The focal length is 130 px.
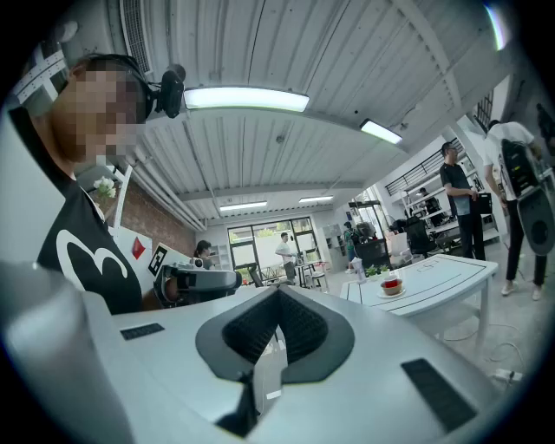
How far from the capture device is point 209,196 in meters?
2.726

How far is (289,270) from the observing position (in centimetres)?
335.1

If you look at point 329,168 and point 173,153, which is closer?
point 173,153

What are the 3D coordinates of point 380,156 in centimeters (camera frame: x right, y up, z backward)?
(269.1, 172.1, -272.0)

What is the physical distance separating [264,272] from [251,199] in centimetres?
247.7

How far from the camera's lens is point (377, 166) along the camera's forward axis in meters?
3.194

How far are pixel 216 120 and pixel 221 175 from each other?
1.189 m

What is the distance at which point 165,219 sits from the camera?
2.265m

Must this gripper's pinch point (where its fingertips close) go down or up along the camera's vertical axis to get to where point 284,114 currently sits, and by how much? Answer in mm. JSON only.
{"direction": "up", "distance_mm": 1353}

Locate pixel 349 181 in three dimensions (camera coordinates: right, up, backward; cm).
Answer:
(231.8, 131.1, -387.1)

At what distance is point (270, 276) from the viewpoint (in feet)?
13.785

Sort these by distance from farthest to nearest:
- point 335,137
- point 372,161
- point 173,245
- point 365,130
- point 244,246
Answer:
point 244,246 → point 372,161 → point 173,245 → point 335,137 → point 365,130

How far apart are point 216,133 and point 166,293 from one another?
2.076 m

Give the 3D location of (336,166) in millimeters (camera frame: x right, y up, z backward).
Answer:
(1454, 1377, -2986)

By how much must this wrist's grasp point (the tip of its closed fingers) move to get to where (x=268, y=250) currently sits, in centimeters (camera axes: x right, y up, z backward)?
(-33.5, -96.1, -448.8)

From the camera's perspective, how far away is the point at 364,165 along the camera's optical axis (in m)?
3.065

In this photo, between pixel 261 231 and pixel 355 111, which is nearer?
pixel 355 111

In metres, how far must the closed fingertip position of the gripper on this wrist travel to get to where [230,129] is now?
2.090

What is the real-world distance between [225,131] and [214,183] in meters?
1.303

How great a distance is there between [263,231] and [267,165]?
271.3 cm

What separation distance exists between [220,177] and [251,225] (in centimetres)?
244.8

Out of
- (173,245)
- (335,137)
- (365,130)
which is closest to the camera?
(365,130)

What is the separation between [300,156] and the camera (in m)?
2.445

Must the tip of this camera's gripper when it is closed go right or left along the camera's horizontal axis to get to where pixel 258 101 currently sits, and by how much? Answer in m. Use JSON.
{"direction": "left", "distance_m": 0.183}

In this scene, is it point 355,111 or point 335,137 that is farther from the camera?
point 335,137

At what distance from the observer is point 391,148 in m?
2.423

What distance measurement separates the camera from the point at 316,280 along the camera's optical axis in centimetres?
355.3
